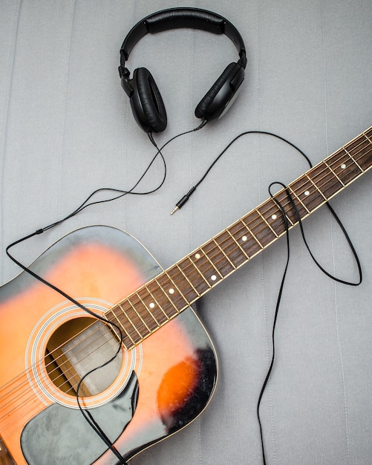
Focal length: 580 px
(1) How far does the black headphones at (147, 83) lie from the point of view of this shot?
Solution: Around 78.9 cm.
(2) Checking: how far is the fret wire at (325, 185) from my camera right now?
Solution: Looks like 75.1 cm.
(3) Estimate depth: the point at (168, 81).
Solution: It's roughly 86.4 cm from the lens.
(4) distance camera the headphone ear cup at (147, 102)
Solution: Depth: 78.2 cm.
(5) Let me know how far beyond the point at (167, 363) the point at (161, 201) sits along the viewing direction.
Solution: 11.4 cm behind.
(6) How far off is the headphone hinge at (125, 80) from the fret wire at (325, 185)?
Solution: I get 30.5 cm.
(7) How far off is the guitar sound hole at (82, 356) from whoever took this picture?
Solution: It's 74.0 cm away.
